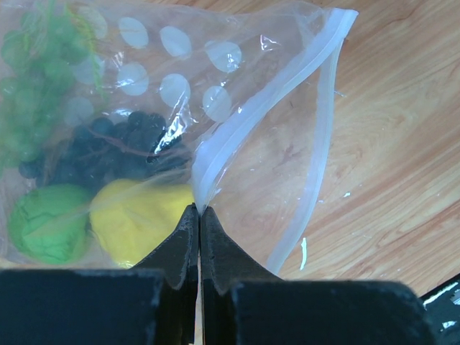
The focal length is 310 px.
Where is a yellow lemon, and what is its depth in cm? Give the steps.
Position in the image: (137, 208)
Opposite edges: (99, 243), (167, 185)
Apparent size = sqrt((167 - 99)^2 + (243 - 185)^2) = 89 px
Actual size ≈ 6.8 cm
Depth = focal length * actual size / apparent size = 310 * 6.8 / 89 = 23.7 cm
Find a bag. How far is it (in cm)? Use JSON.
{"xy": [158, 104], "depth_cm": 27.6}
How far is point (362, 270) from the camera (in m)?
0.31
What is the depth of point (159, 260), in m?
0.08
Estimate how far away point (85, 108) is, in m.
0.27
